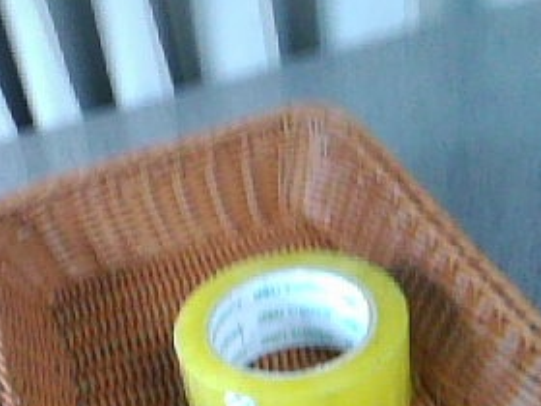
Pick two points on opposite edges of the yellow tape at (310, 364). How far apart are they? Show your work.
Real span ~ 10.3 cm
Edge pixels: (181, 368), (409, 361)
Span in the image = sqrt((409 - 181)**2 + (368 - 361)**2) = 228 px
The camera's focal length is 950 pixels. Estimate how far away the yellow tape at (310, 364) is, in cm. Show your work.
Depth = focal length * real span / span in the image = 950 * 10.3 / 228 = 42.9 cm
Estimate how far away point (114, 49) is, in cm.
77.5
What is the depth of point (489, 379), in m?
0.425
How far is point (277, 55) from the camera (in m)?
0.798
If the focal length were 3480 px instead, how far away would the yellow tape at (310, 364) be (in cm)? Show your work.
Depth = focal length * real span / span in the image = 3480 * 10.3 / 228 = 157.2 cm
